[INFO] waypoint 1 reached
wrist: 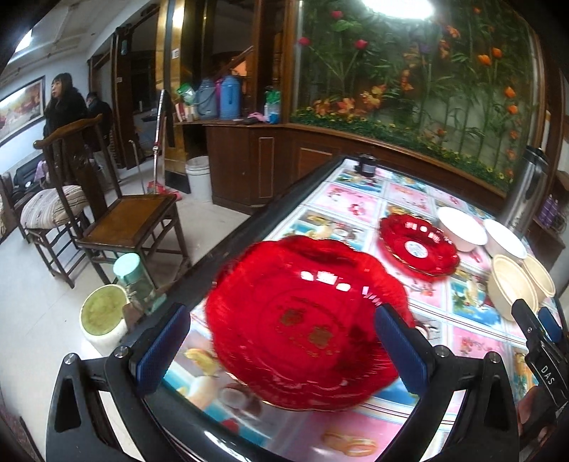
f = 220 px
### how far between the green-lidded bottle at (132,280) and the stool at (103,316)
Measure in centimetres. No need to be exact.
44

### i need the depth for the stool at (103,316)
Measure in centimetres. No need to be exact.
55

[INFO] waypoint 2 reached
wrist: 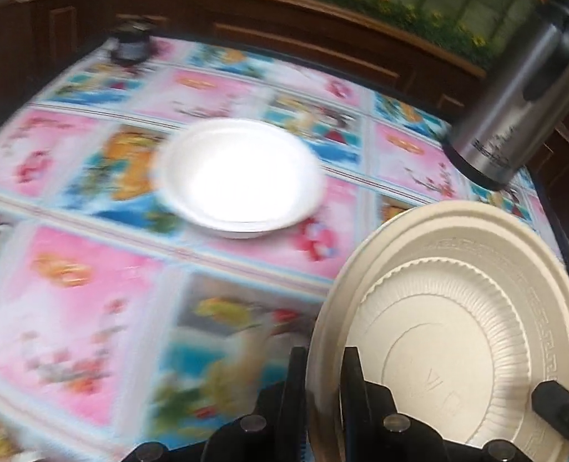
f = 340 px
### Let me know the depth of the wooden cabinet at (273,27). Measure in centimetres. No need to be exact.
101

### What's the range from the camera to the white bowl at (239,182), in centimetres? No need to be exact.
30

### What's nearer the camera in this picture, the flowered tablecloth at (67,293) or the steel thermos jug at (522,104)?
flowered tablecloth

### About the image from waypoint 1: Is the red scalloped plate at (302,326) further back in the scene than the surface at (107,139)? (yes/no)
No

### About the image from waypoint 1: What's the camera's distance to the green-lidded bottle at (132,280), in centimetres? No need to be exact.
35

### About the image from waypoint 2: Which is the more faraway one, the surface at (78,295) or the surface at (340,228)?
surface at (340,228)

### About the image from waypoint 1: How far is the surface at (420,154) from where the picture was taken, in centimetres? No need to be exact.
106

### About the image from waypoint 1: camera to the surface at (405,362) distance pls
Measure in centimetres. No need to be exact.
7

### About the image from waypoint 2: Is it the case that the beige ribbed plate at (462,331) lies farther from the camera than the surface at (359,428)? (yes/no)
Yes

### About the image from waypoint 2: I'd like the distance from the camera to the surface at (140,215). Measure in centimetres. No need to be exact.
26

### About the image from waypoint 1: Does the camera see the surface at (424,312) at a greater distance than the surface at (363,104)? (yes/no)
No

